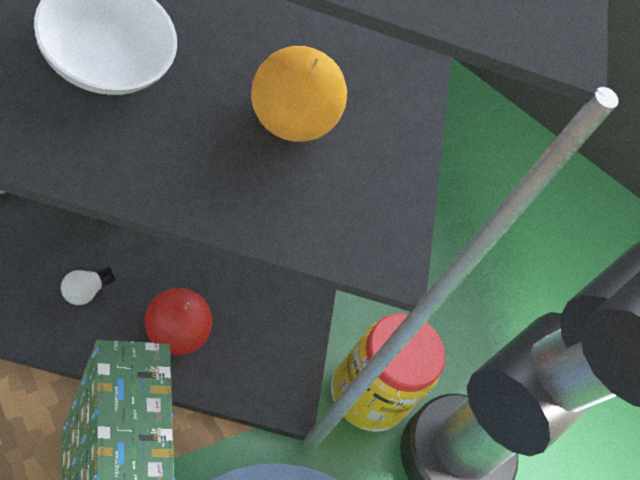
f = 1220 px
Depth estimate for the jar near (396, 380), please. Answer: The range from the camera to the jar near (396, 380) is 1.170 m.
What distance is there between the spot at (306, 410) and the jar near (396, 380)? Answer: Measured in 3D, the distance from the spot at (306, 410) to the jar near (396, 380) is 0.118 m.
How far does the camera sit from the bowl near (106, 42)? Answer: The depth of the bowl near (106, 42) is 1.018 m.
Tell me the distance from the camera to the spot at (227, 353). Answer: Looking through the camera, the spot at (227, 353) is about 1.244 m away.
